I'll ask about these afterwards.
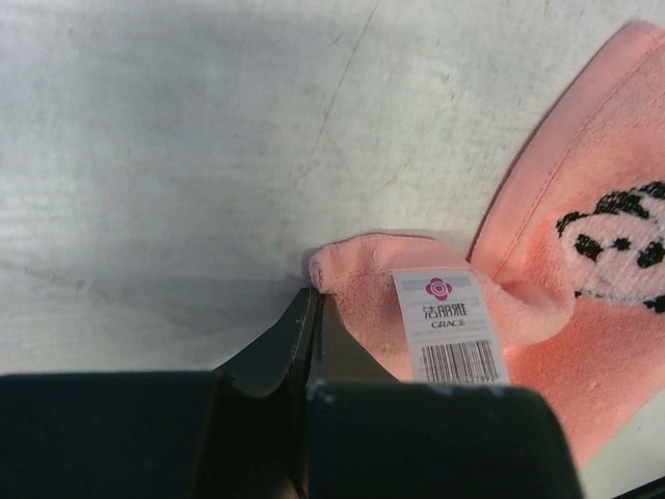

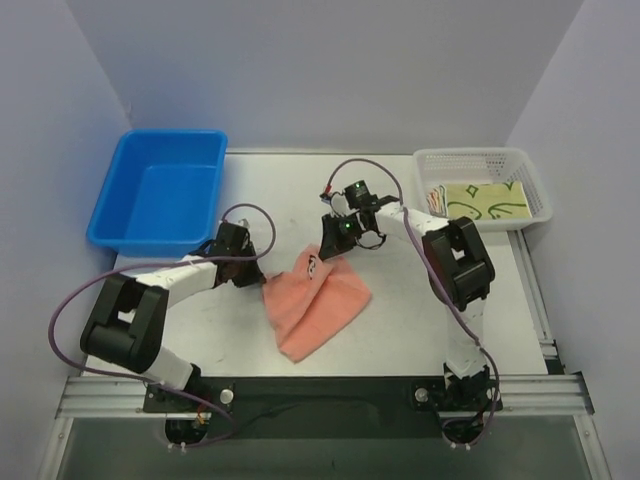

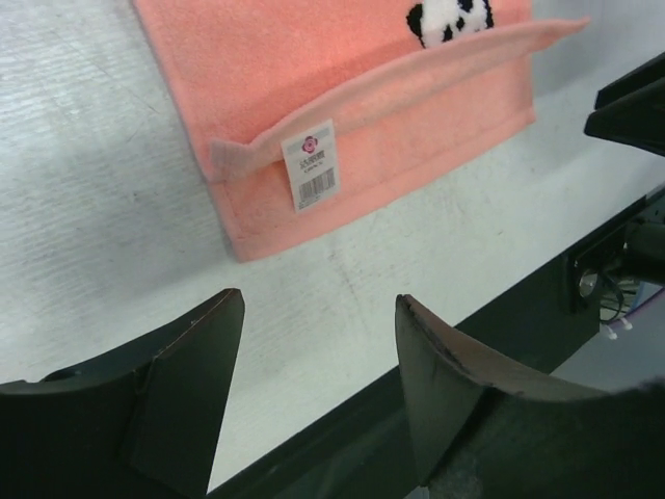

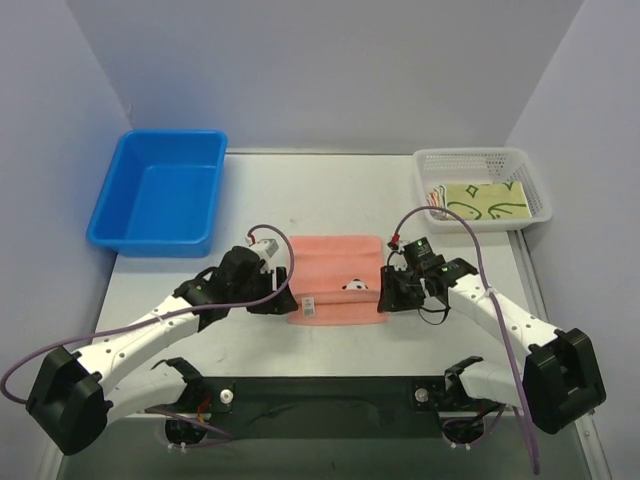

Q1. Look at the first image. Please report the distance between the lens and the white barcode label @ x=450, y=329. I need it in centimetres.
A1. Approximately 14.0 cm.

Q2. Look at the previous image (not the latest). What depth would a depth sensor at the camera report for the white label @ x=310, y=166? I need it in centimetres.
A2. Approximately 22.5 cm.

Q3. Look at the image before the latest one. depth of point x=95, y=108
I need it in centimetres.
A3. Approximately 17.3 cm.

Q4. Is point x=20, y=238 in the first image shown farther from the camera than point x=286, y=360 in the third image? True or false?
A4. False.

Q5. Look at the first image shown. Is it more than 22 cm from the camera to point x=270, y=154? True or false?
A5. False.

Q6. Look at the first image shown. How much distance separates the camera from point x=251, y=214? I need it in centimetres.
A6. Approximately 13.3 cm.

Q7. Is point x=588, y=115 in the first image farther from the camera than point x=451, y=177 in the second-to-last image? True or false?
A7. False.

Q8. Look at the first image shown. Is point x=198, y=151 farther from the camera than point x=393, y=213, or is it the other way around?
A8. Point x=393, y=213.

